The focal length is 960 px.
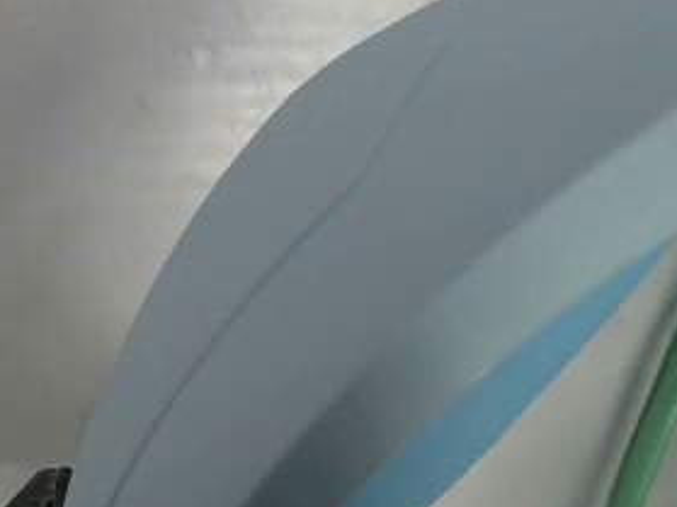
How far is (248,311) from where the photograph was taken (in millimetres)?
71

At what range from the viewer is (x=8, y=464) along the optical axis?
14.8cm

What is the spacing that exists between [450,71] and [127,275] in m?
0.077

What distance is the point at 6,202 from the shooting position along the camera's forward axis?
5.06 inches

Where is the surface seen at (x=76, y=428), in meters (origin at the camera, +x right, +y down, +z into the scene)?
(-0.042, 0.028, 0.148)

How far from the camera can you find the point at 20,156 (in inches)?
4.97

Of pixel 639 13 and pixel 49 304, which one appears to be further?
pixel 49 304

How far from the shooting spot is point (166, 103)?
0.422ft

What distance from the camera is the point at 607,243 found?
0.206 ft

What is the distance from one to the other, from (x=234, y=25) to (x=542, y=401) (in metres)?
0.084

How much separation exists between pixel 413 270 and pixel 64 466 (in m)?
0.106

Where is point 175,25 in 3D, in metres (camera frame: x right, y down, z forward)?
(-0.021, -0.029, 0.125)

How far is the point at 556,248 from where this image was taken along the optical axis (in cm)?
6.2

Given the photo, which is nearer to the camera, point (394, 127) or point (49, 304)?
point (394, 127)

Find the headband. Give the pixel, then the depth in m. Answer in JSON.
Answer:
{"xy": [367, 287], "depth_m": 0.064}

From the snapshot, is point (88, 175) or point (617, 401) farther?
point (617, 401)

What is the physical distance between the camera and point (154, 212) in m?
0.135

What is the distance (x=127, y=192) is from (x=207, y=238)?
5.2cm
